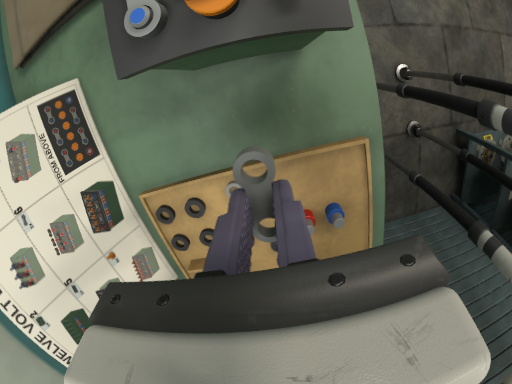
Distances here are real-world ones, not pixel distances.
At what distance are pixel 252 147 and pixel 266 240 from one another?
64 mm

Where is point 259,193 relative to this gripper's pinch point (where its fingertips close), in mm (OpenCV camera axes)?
(-2, -2, -10)

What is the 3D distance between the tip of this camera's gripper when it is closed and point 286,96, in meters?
0.190

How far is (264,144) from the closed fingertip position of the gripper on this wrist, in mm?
182

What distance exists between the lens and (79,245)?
289 mm

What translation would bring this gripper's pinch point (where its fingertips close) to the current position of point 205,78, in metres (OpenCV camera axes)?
(-0.071, -0.153, 0.128)

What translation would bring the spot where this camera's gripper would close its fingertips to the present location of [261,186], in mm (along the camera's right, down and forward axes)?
(-1, -7, -12)

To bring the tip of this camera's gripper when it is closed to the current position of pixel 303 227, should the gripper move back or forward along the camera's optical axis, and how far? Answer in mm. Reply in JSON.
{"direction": "back", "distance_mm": 54}

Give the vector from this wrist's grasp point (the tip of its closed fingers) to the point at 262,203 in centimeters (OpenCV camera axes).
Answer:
(0.0, 0.4, -0.7)

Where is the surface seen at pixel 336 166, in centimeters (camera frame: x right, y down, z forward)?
(11.5, -3.6, 32.1)

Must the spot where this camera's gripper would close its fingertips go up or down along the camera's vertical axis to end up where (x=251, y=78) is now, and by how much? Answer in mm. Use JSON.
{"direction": "up", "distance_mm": 150}

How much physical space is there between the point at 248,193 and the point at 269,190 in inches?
0.51

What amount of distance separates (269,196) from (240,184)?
1.9cm

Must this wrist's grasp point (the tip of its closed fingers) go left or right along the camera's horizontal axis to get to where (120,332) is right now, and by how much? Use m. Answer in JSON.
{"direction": "left", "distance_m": 0.044}

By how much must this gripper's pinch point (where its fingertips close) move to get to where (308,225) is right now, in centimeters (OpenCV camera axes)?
(7.0, 4.4, 17.3)

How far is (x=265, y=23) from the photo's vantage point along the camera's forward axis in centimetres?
11.1

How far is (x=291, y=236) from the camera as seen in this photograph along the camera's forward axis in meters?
0.094

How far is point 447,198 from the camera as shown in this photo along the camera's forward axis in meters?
0.547

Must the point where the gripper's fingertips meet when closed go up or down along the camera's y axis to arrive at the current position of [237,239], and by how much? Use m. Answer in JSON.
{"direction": "down", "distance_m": 0.018}

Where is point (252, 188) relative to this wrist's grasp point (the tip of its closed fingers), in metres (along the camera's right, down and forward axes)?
(-0.007, -0.005, -0.012)
